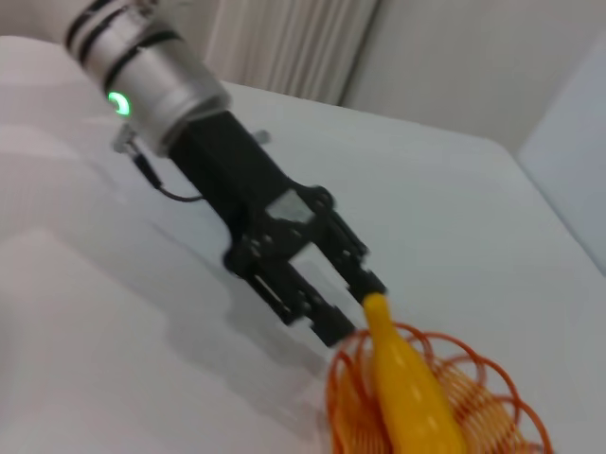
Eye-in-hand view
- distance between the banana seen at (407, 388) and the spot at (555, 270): 11.1 inches
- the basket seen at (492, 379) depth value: 15.3 inches
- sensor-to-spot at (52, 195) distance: 15.6 inches
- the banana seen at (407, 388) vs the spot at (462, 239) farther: the spot at (462, 239)
